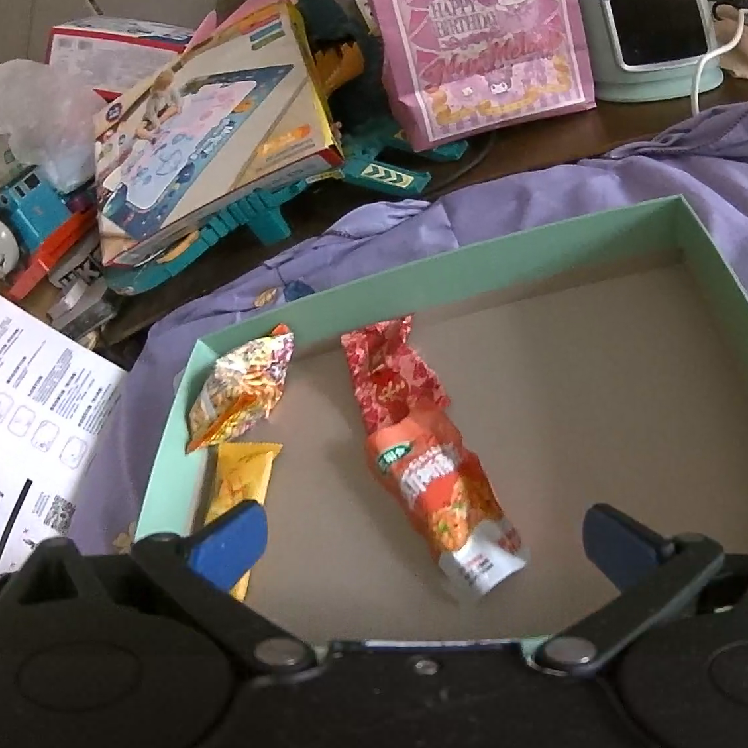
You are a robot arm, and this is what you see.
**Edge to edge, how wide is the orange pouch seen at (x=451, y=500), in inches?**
Roughly 1.9 in

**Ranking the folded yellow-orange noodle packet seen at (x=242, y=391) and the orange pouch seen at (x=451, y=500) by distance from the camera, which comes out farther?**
The folded yellow-orange noodle packet

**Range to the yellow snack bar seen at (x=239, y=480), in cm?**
Roughly 31.6 cm

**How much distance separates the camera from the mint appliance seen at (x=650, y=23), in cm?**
Roughly 36.2 cm

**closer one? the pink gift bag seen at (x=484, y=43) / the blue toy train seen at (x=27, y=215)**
The pink gift bag

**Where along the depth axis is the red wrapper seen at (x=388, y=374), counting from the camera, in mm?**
Roughly 323 mm

